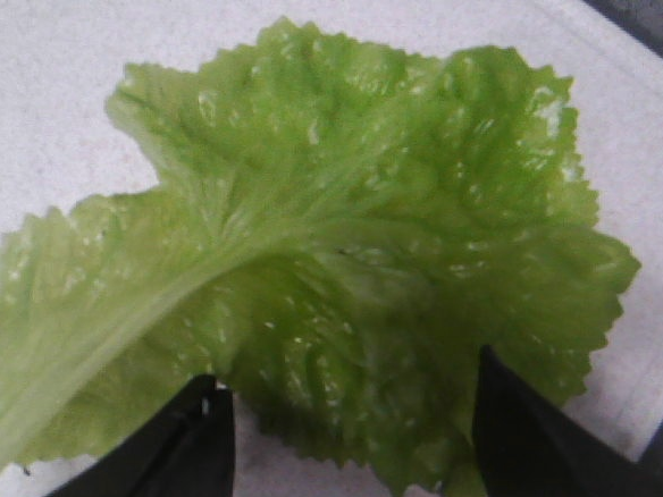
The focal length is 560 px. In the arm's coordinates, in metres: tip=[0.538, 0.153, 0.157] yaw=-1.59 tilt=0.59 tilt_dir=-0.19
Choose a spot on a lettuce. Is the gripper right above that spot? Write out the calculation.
Lettuce: at (368, 212)
Spot straight below the gripper: (354, 412)
Error right in the image ~ 0.003 m
Error up in the image ~ 0.042 m
Image right, in the arm's axes = (cos(yaw), sin(yaw)) = (cos(-1.59), sin(-1.59)) = (-0.019, -1.000)
Image up, in the arm's axes = (-sin(yaw), cos(yaw)) = (1.000, -0.019)
Move = error right * image right + error up * image up = 0.003 * (-0.019, -1.000) + 0.042 * (1.000, -0.019) = (0.042, -0.004) m
Target = tip + move = (0.538, 0.153) + (0.042, -0.004) = (0.580, 0.149) m
Distance to move = sqrt(0.042**2 + (-0.004)**2) = 0.042 m
Lined up (within 0.02 m)? 0.042 >= 0.02, so no
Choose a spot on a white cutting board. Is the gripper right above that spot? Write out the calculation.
White cutting board: at (55, 56)
Spot straight below the gripper: (354, 412)
Error right in the image ~ -0.075 m
Error up in the image ~ 0.092 m
Image right, in the arm's axes = (cos(yaw), sin(yaw)) = (cos(-1.59), sin(-1.59)) = (-0.019, -1.000)
Image up, in the arm's axes = (-sin(yaw), cos(yaw)) = (1.000, -0.019)
Move = error right * image right + error up * image up = -0.075 * (-0.019, -1.000) + 0.092 * (1.000, -0.019) = (0.093, 0.073) m
Target = tip + move = (0.538, 0.153) + (0.093, 0.073) = (0.631, 0.226) m
Distance to move = sqrt(0.093**2 + 0.073**2) = 0.118 m
Lined up (within 0.02 m)? 0.118 >= 0.02, so no
